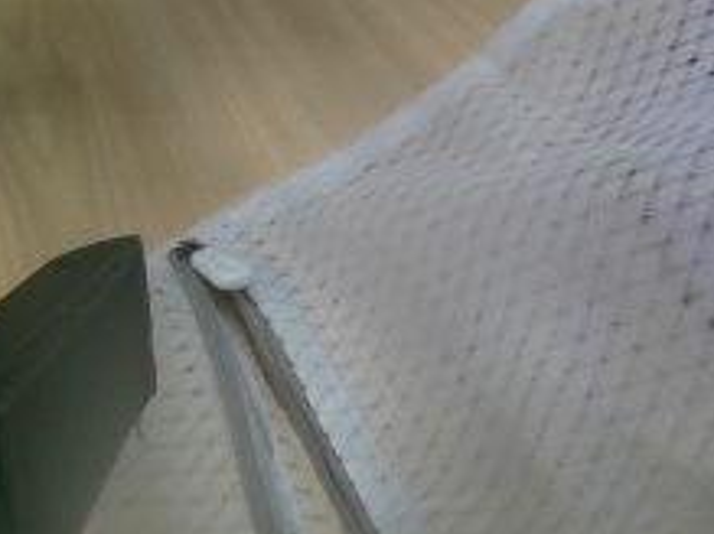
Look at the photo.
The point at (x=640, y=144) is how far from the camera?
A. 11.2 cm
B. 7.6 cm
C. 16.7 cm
C. 16.7 cm
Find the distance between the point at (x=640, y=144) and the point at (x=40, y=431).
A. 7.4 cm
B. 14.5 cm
B. 14.5 cm
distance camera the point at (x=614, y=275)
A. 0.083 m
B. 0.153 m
B. 0.153 m
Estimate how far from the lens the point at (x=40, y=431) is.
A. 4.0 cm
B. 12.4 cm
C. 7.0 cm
C. 7.0 cm
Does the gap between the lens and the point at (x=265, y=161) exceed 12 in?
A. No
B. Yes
A. No
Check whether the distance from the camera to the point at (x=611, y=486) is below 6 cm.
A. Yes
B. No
B. No
